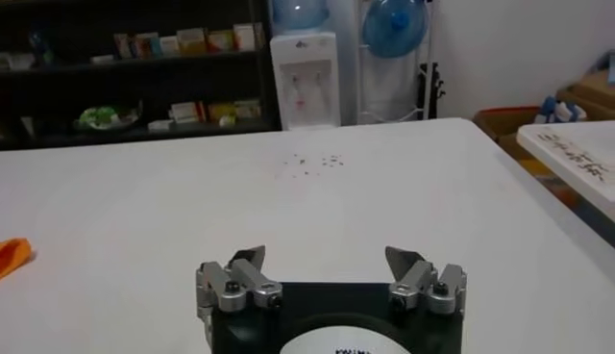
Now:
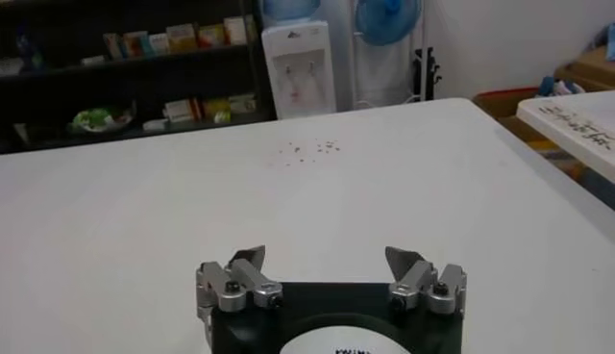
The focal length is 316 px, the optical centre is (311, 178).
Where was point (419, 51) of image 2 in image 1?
[424, 66]
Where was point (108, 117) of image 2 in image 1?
[114, 116]
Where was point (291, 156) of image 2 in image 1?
[296, 166]
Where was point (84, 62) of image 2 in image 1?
[93, 60]
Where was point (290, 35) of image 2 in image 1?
[298, 44]
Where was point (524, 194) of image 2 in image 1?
[519, 219]
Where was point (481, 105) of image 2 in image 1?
[483, 124]
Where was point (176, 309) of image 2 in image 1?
[181, 315]
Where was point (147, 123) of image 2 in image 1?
[152, 123]
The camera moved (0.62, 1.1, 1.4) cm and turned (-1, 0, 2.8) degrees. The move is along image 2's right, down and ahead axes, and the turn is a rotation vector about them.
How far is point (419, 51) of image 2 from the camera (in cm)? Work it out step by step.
Match in image 1: (424, 66)
Lens distortion: small
Without the rotation = (424, 66) rotated by (1, 0, -2.8) degrees = (419, 54)
Shift in y = 54 - 51 = 3 px, too small to triangulate
Depth: about 165.4 cm
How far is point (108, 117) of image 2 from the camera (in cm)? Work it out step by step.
Match in image 1: (114, 116)
Lens distortion: small
Without the rotation = (114, 116) rotated by (1, 0, -2.8) degrees = (110, 120)
Shift in y = 120 - 117 = 3 px, too small to triangulate
Depth: about 168.9 cm
